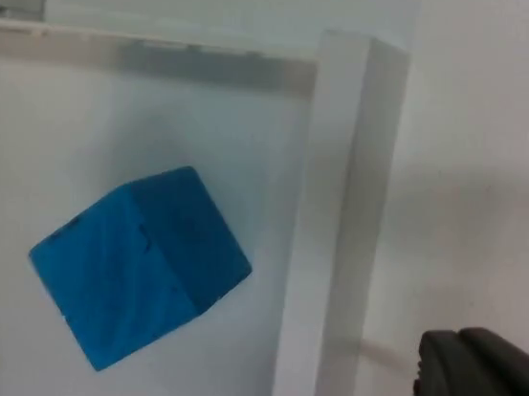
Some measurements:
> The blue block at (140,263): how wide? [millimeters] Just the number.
49
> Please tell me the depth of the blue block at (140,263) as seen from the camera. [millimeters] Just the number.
192
